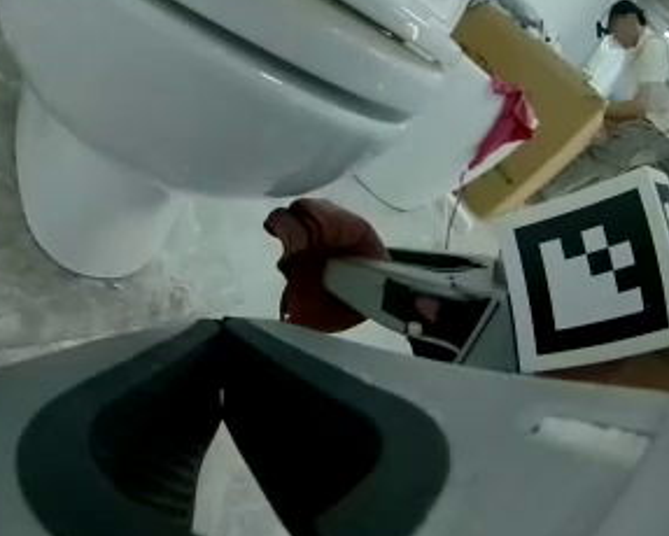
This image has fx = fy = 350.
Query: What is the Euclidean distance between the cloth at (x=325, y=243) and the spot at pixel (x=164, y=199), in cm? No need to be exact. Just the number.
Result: 21
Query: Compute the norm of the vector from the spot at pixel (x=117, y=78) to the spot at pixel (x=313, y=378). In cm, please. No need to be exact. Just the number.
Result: 12
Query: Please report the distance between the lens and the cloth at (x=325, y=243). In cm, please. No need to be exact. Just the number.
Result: 23
